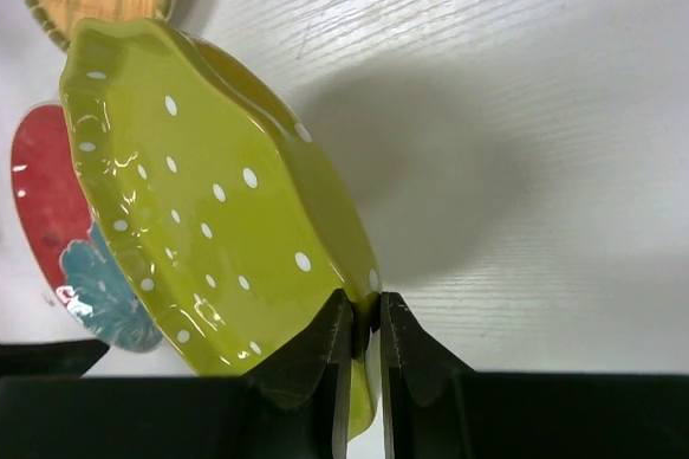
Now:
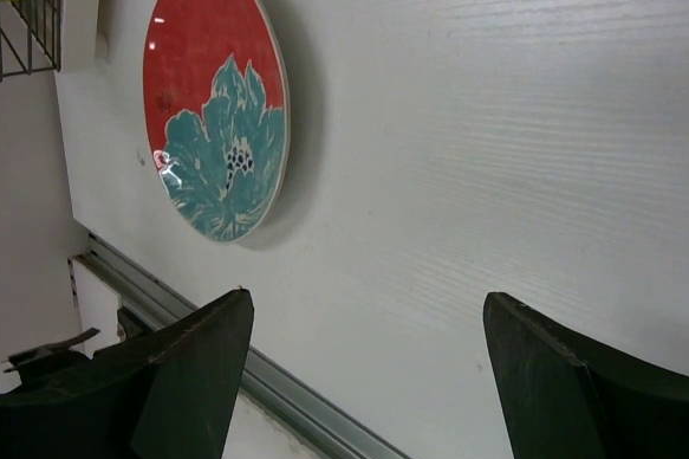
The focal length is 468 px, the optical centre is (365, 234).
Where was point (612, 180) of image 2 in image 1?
[431, 177]
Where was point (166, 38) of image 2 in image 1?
[32, 182]
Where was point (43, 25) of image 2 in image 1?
out of view
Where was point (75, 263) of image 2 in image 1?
hidden
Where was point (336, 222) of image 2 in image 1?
hidden
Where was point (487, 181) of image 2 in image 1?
hidden
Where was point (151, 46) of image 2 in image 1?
[21, 194]
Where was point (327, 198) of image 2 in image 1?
hidden
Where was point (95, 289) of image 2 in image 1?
hidden
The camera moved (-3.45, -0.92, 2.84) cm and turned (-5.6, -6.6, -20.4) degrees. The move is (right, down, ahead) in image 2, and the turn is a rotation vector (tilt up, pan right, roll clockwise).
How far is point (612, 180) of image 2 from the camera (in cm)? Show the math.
Match in image 1: (431, 177)
Lens distortion: small
With the camera's turn undone = (431, 177) rotated by (5.6, 6.6, 20.4) degrees = (512, 166)
Disparity in x = 512 - 612 = -100 px
Pixels from centre = 512 - 365 = 147 px
Depth = (focal length * move right - pixels from centre * move ahead) / disparity = (468 * (-3.45) - 147 * 2.84) / (-100) = (-1614.6 - 417.48) / (-100) = -2032.08 / (-100) = 20.3 cm
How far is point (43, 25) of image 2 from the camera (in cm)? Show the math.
Match in image 1: out of view, so can't triangulate
Depth by eye ~ 50.1 cm
